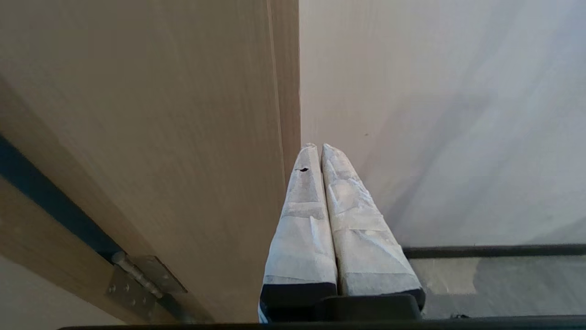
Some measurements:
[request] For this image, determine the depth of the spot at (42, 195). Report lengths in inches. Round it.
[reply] around 11 inches
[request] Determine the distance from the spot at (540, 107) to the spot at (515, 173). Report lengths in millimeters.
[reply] around 155 millimeters
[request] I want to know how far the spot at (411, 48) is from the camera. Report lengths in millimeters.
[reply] around 349 millimeters
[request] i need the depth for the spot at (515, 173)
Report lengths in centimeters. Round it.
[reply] around 53 centimeters
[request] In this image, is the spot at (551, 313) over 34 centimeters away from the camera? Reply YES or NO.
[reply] YES
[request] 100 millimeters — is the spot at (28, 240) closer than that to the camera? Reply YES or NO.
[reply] NO
